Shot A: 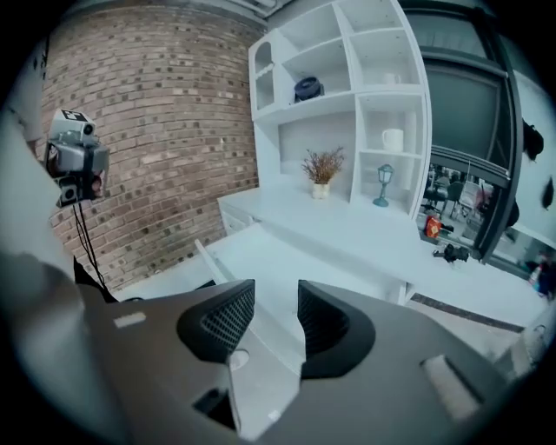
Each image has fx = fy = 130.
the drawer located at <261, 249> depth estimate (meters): 0.529
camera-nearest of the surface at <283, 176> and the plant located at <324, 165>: plant located at <324, 165>
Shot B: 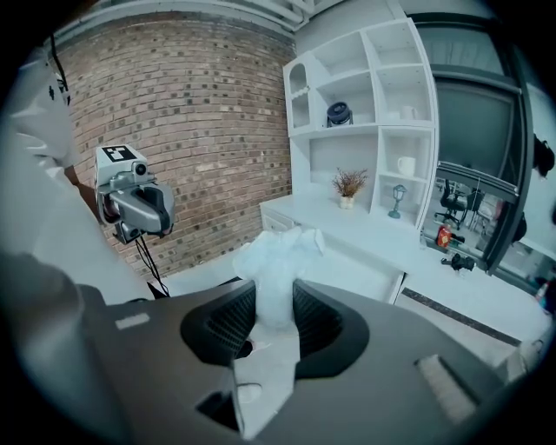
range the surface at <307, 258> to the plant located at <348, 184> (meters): 0.762
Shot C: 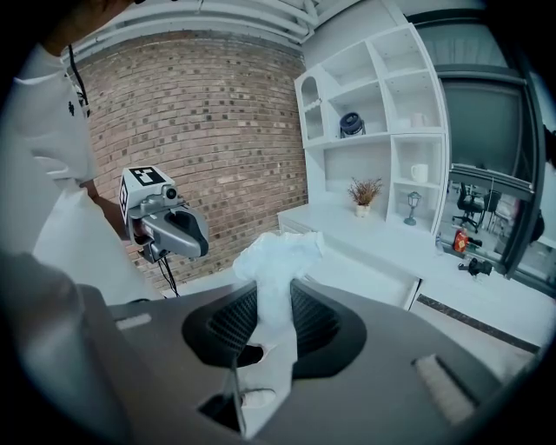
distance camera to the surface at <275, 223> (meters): 1.271
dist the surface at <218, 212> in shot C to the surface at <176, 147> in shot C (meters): 0.555
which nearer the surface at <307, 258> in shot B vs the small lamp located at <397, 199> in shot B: surface at <307, 258> in shot B
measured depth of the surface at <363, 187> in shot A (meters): 0.709
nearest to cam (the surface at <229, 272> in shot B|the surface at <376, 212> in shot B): surface at <376, 212> in shot B
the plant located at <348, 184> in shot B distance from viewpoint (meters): 0.712
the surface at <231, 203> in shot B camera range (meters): 1.028
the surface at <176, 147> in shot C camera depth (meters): 0.686
